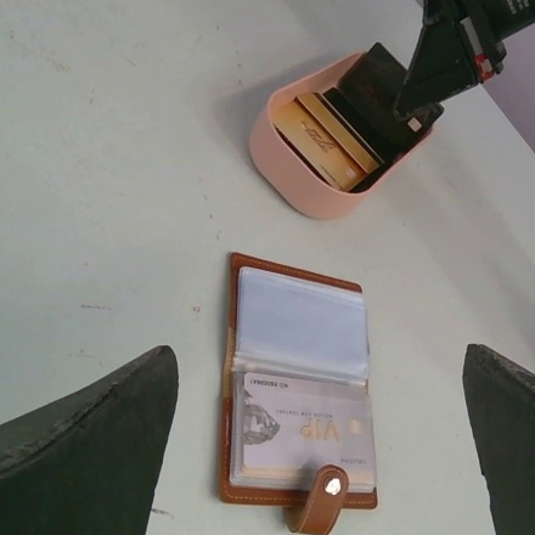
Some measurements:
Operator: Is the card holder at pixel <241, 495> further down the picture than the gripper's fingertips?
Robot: yes
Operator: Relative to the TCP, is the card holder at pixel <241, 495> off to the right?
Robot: no
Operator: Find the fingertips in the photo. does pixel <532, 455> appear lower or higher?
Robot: lower
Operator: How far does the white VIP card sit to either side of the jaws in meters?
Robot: left: 0.010 metres
